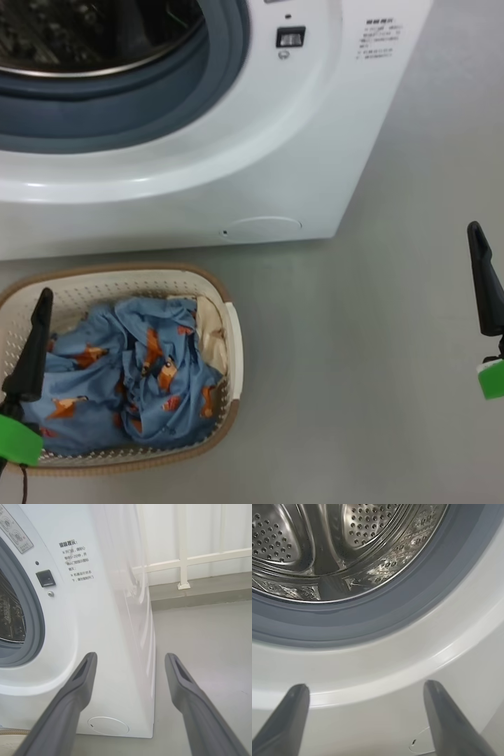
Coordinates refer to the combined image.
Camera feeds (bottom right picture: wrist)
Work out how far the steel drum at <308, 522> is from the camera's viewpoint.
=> Approx. 21.6 inches
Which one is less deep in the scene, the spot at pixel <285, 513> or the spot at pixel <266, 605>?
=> The spot at pixel <266, 605>
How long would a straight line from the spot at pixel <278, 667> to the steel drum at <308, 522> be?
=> Approx. 14.2 inches
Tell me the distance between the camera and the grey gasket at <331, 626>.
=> Approx. 11.5 inches
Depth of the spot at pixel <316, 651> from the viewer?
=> Approx. 11.7 inches
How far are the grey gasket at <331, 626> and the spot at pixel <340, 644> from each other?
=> Approx. 1.0 inches
